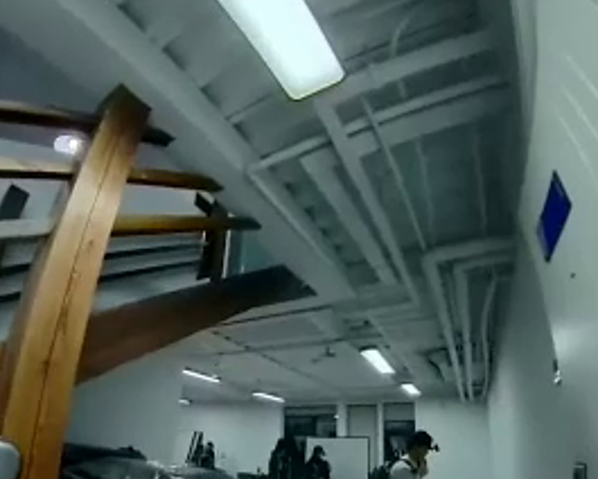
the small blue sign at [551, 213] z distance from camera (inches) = 34.9
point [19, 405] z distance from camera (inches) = 19.6
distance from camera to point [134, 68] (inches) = 42.1
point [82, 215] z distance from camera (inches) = 31.7
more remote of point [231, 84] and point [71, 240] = point [231, 84]
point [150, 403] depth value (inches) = 90.1
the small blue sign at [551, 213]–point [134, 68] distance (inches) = 53.3
